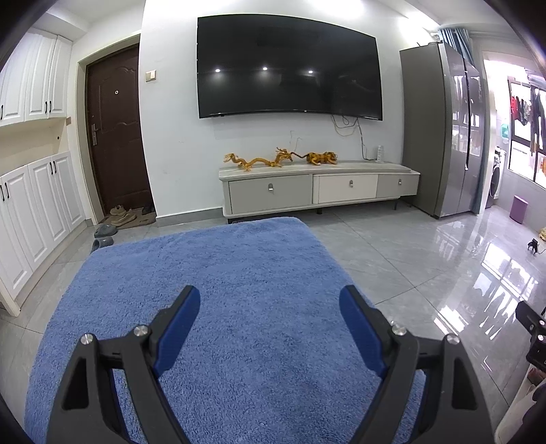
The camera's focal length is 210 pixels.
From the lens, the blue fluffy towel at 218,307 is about 0.9 ft away.
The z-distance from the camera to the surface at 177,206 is 5.3 ft.
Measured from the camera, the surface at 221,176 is 4.3 ft away.
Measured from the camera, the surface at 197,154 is 4.8 ft away.
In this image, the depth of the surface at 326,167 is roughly 4.8 ft.
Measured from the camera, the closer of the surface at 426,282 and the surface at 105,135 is the surface at 426,282.
